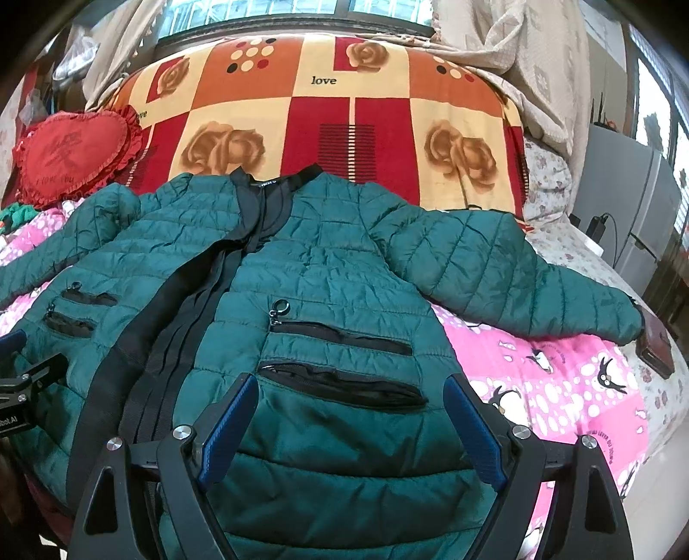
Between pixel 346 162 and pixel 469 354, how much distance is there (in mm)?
429

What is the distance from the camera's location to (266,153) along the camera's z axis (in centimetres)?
46.3

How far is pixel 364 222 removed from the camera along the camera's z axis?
39.0cm

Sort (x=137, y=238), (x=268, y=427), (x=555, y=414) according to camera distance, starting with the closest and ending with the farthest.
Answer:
(x=268, y=427) < (x=555, y=414) < (x=137, y=238)

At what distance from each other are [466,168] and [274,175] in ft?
1.337

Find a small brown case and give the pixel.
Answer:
(655, 349)

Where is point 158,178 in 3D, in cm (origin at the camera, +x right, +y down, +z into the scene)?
(-43.3, -28.9, 44.7)

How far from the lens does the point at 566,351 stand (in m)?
0.246

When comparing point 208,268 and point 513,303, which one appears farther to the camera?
point 513,303

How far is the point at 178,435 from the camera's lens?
0.064m

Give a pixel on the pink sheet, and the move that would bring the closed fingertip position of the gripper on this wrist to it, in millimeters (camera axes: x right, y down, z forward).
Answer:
(560, 388), offset (242, 58, 89)

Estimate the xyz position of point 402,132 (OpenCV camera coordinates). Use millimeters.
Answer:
(120, -369, 472)

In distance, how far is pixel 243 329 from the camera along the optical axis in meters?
0.189

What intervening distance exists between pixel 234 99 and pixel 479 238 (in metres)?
0.592

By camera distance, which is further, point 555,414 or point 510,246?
point 510,246

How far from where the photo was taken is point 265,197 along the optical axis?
0.382 metres

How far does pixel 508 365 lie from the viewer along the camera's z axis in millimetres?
239

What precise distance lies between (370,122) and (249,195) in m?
0.306

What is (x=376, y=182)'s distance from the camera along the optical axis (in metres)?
0.487
